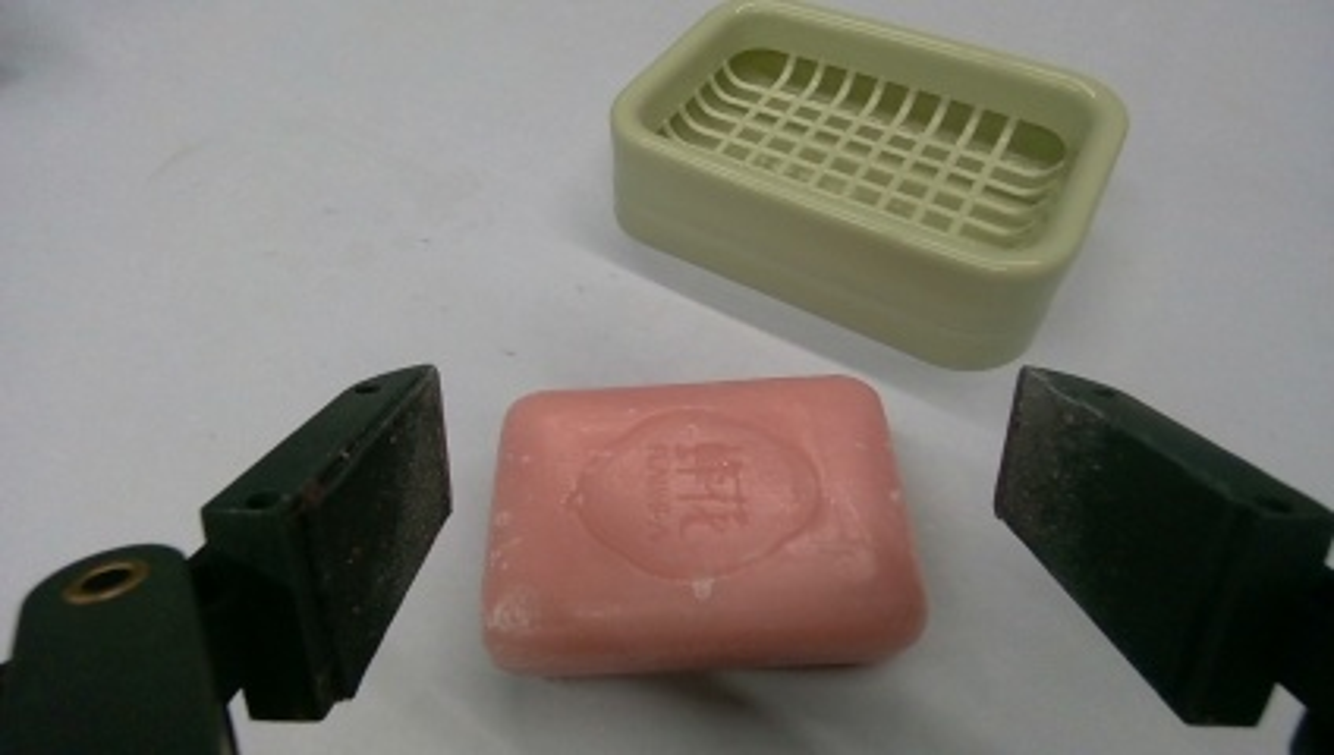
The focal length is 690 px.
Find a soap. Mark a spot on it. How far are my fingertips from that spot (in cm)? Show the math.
Where the fingertips would meet: at (720, 416), depth ≈ 11.2 cm
Soap: at (700, 520), depth ≈ 11.9 cm
Ahead = object depth - fingertip depth = 11.9 - 11.2 = 0.7 cm
Right of the fingertips ≈ -0.3 cm
Down from the fingertips ≈ 1.8 cm
Total distance = √(ahead² + right² + down²) = √(0.7² + (-0.3)² + 1.8²) = 2.0 cm
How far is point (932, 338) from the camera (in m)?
0.16
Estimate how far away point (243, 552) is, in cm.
6.2
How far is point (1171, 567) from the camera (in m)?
0.07
